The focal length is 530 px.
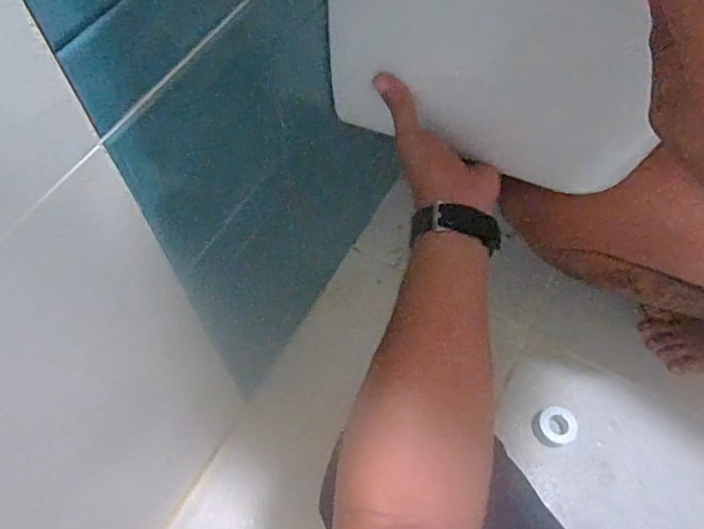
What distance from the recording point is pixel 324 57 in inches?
18.43

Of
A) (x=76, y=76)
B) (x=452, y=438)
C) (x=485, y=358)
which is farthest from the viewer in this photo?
(x=485, y=358)

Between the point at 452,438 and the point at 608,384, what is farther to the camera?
the point at 608,384

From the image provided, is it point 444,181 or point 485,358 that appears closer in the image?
point 485,358

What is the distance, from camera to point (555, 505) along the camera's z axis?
28.31 inches

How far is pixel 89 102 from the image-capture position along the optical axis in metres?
0.25

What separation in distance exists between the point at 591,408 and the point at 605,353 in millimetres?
88

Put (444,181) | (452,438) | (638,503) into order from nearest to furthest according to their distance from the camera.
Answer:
(452,438), (444,181), (638,503)

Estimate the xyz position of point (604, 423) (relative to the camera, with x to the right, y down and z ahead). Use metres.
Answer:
(0.346, 0.217, 0.776)

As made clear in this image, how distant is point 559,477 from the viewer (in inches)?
28.89

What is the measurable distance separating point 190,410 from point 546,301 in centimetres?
54.2

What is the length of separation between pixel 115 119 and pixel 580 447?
0.72 metres

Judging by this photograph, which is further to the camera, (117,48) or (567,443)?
(567,443)

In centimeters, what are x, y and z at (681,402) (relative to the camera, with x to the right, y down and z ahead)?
(46.0, 19.3, 79.9)

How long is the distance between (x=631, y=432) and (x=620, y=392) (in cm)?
5.5

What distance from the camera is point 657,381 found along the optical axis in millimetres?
811

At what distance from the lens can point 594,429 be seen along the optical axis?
77.0 centimetres

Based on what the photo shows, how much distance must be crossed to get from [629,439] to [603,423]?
3.6 centimetres

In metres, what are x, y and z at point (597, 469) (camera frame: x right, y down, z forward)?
(0.321, 0.267, 0.742)

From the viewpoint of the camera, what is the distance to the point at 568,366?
2.632 feet

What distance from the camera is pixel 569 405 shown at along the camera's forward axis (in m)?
0.78

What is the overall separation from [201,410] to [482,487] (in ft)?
1.54

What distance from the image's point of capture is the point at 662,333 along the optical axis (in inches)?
32.19
